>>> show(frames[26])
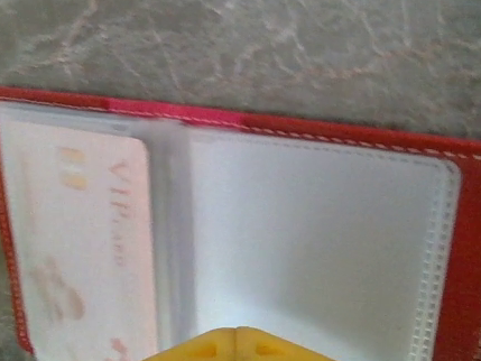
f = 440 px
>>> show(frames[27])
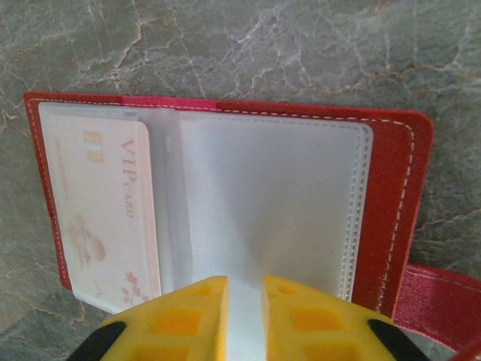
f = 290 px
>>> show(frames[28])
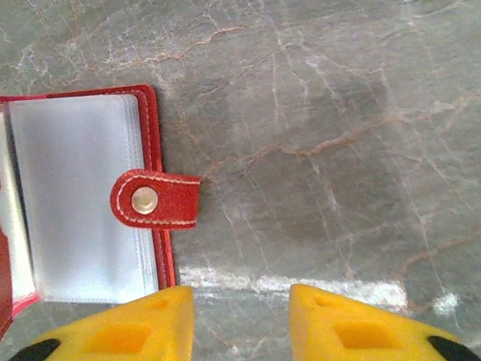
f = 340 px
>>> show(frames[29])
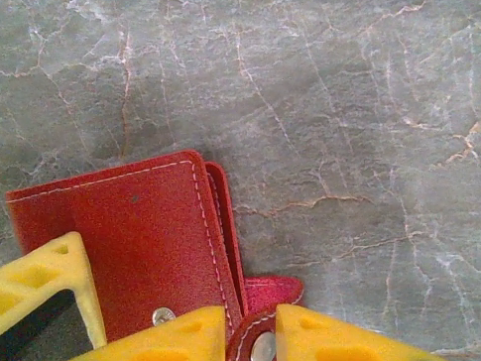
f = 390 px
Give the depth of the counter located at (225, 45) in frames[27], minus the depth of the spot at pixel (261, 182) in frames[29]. -1.4 inches.
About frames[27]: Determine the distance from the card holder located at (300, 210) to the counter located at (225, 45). About 2.2 inches.
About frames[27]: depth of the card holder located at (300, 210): About 3.5 inches.
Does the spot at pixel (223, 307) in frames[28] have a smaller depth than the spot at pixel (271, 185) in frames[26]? No.
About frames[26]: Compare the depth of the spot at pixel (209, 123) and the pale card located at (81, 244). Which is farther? The pale card located at (81, 244).
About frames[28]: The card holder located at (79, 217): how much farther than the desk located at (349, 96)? About 1.4 inches.
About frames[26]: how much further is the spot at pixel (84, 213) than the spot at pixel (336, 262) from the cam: About 1.3 inches.
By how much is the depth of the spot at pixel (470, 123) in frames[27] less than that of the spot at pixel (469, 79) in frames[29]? 1.5 inches.
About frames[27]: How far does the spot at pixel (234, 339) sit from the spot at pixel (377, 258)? About 2.6 inches.
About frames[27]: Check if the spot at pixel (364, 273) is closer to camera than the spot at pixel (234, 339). Yes.
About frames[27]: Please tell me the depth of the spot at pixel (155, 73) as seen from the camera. About 4.1 inches.
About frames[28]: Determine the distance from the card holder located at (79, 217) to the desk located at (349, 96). About 5.3 inches.
